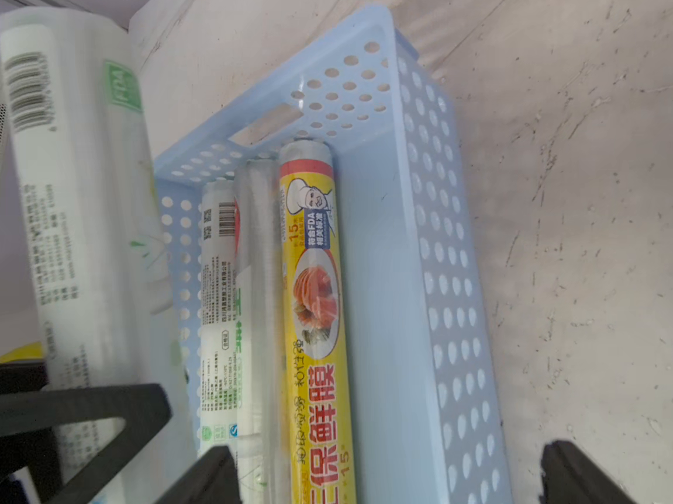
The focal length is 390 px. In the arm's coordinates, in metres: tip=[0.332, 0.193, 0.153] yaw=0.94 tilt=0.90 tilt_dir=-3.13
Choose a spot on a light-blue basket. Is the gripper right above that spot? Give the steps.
Light-blue basket: pixel (355, 86)
Where the gripper would land: (550, 395)
Offset right in the picture ≈ -0.085 m
Offset up in the picture ≈ 0.165 m
Picture right, in the arm's axes = (cos(yaw), sin(yaw)) = (cos(0.94), sin(0.94)) = (0.590, 0.808)
Picture up, in the arm's axes = (-sin(yaw), cos(yaw)) = (-0.808, 0.590)
Move = offset right × picture right + offset up × picture up = -0.085 × (0.590, 0.808) + 0.165 × (-0.808, 0.590) = (-0.183, 0.029) m
Goal = tip + move = (0.332, 0.193) + (-0.183, 0.029) = (0.149, 0.222) m
Length of the move = √((-0.183)² + 0.029²) = 0.185 m
Lined up (within 0.02 m)? 0.185 ≥ 0.02, so no
